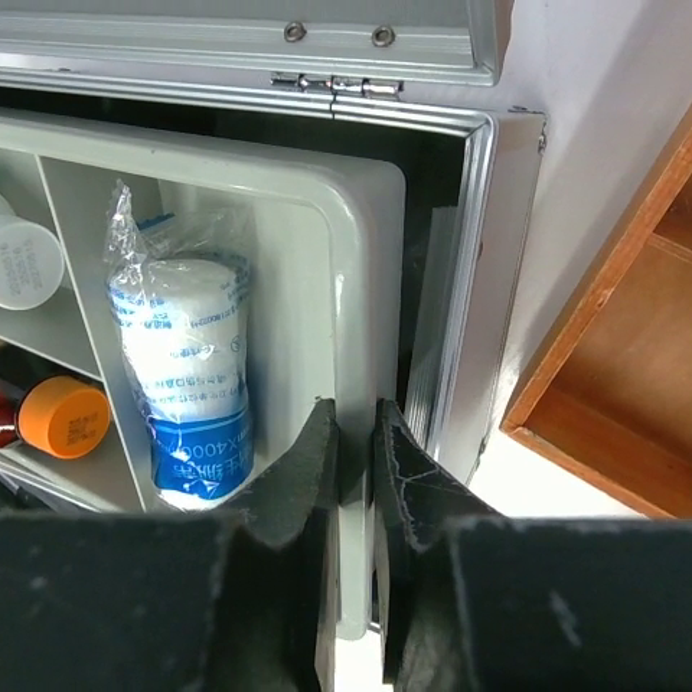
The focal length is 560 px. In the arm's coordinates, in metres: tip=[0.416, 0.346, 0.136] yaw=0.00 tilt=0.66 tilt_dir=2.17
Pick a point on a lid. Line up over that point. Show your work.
Lid: at (64, 421)
Spot straight below the gripper: (466, 299)
Offset right in the image ≈ -0.121 m
Offset up in the image ≈ -0.031 m
Image right, in the arm's axes = (cos(yaw), sin(yaw)) = (cos(0.00), sin(0.00)) = (1.000, 0.000)
Image up, in the arm's axes = (-sin(yaw), cos(yaw)) = (0.000, 1.000)
Move = offset right * image right + offset up * image up = -0.121 * (1.000, 0.000) + (-0.031) * (0.000, 1.000) = (-0.121, -0.031) m
Target = tip + move = (0.416, 0.346) + (-0.121, -0.031) = (0.295, 0.315) m
Distance to move = sqrt((-0.121)^2 + (-0.031)^2) = 0.125 m
Lined up before moving (within 0.02 m)? 0.125 >= 0.02, so no
